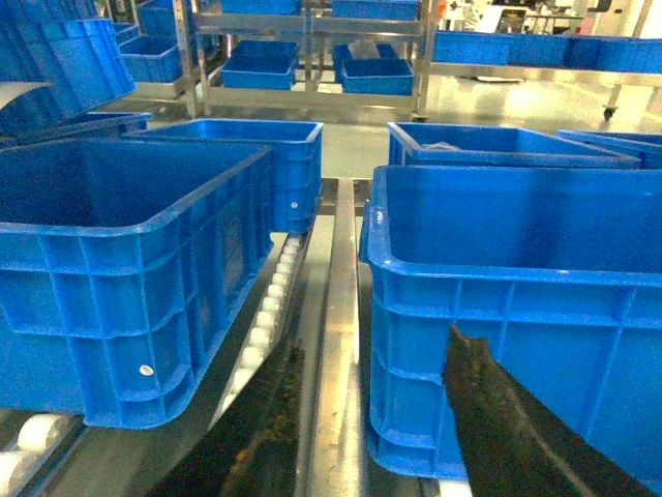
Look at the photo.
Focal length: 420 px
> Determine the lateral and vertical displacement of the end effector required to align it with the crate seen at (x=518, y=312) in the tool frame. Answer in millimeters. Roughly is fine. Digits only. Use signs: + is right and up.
94, -77
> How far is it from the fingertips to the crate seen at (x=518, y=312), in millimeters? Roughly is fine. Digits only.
166
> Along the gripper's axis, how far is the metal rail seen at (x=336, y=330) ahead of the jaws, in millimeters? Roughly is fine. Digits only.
270
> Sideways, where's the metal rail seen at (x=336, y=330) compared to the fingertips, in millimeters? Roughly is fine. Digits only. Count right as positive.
-10
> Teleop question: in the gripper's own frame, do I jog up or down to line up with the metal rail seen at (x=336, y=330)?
down
